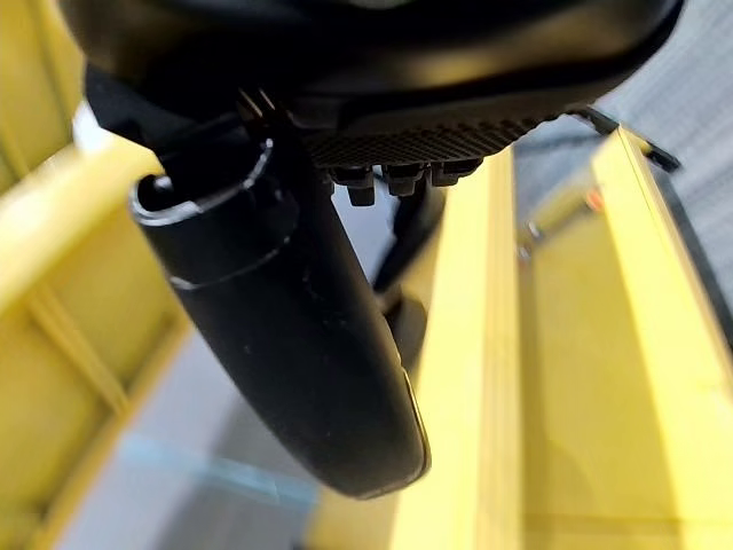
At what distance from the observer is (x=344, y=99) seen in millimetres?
51

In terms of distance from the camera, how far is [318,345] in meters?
0.067

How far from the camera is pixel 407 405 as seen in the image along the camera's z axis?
0.283ft

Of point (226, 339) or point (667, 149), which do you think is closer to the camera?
point (226, 339)

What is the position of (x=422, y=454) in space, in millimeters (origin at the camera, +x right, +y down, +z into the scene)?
(15, 45, 92)

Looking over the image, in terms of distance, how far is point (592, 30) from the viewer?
0.045 meters

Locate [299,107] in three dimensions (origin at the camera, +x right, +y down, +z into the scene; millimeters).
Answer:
(-10, -27, 53)

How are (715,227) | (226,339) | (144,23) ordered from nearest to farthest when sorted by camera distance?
(144,23), (226,339), (715,227)

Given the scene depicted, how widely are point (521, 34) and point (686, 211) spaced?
1.132 m

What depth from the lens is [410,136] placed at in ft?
0.207

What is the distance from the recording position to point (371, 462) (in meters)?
0.082

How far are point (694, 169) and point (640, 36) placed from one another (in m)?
1.184

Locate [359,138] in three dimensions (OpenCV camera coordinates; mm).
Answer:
(-1, -27, 62)

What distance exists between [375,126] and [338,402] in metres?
0.055

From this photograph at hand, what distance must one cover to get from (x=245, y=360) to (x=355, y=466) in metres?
0.039

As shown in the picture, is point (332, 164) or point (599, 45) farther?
point (332, 164)

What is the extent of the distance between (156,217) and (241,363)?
0.097ft

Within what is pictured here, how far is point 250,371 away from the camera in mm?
67

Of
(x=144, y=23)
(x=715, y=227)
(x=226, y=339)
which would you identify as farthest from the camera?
(x=715, y=227)

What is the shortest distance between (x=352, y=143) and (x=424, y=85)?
18 mm

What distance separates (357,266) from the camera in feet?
0.238

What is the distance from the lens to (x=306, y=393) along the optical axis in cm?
7.1
